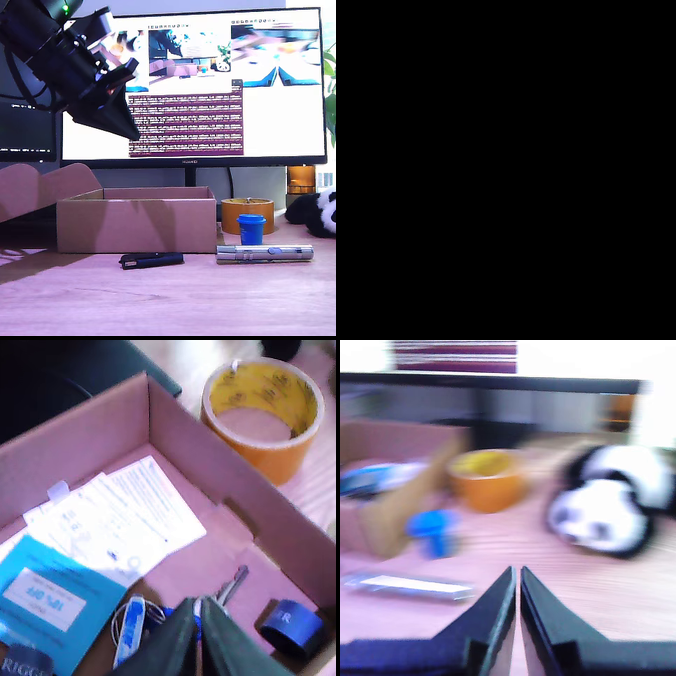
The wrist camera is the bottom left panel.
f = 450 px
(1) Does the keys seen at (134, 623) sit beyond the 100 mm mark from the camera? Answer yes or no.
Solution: Yes
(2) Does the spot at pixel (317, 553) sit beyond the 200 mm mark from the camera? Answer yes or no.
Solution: Yes
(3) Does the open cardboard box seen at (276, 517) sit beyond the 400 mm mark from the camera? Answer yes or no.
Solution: No
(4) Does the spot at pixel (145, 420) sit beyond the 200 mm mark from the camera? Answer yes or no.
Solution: Yes
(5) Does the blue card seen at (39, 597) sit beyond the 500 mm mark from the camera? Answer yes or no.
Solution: No
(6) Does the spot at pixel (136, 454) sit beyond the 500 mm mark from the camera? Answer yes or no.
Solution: No
